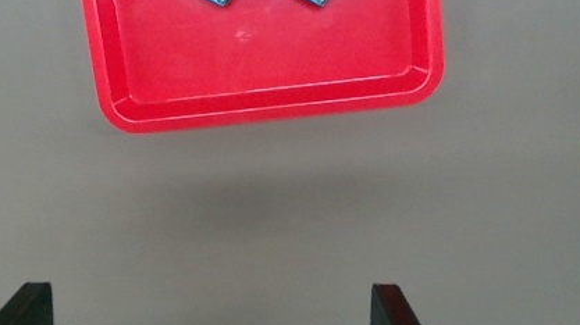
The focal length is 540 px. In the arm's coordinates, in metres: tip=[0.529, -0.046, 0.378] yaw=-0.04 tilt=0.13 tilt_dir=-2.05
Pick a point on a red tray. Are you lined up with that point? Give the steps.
Red tray: at (258, 93)
Where the gripper would land: (258, 76)
Gap right in the picture ~ 0.000 m
Gap up in the picture ~ -0.017 m
Picture right, in the arm's axes = (cos(yaw), sin(yaw)) = (cos(-0.04), sin(-0.04)) = (0.999, -0.040)
Picture up, in the arm's axes = (-sin(yaw), cos(yaw)) = (0.040, 0.999)
Move = gap right * picture right + gap up * picture up = 0.000 * (0.999, -0.040) + (-0.017) * (0.040, 0.999) = (-0.001, -0.017) m
New position = tip + move = (0.529, -0.046) + (-0.001, -0.017) = (0.528, -0.063) m
Length of the move = sqrt((-0.001)**2 + (-0.017)**2) = 0.017 m
Lined up (within 0.02 m)? 0.017 < 0.02, so yes
